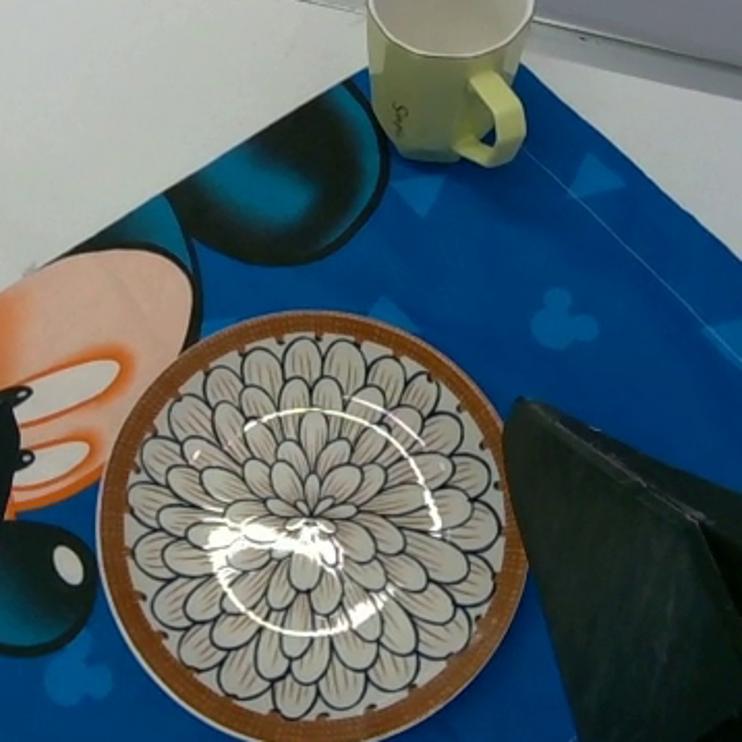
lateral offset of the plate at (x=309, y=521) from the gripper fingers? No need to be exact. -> right: 1 in
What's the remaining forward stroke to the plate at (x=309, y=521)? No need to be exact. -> 4 in
